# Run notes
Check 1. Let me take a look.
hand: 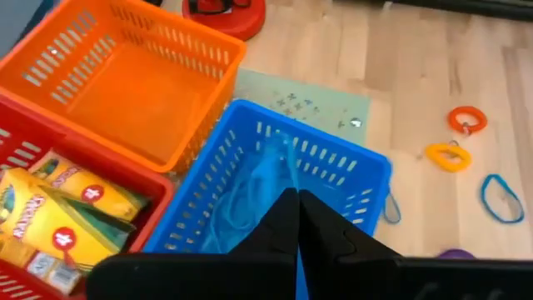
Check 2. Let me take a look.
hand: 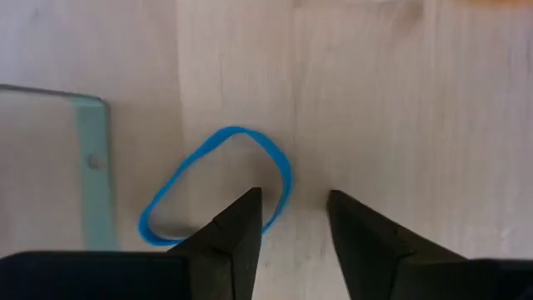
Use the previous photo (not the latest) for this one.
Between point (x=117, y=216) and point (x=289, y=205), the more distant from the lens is point (x=117, y=216).
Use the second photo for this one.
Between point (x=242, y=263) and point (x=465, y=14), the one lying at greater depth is point (x=465, y=14).
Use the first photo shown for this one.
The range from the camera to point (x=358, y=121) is 16.2 in.
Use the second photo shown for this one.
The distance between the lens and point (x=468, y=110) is 3.6 in.
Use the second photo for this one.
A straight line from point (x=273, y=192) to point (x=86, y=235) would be 3.4 in long.
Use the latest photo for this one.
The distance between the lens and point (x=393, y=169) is 3.9 in.
